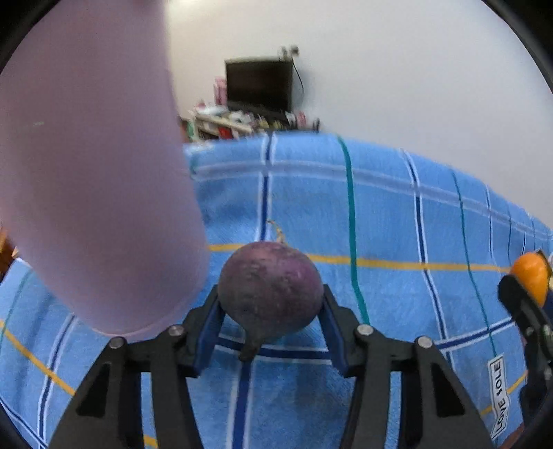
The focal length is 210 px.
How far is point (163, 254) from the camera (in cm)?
10.4
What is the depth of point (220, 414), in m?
0.078
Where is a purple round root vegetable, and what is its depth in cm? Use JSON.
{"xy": [269, 289], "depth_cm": 8.1}
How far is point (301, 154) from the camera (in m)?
0.186
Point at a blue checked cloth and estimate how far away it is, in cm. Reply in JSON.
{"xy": [431, 239], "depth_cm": 16.7}
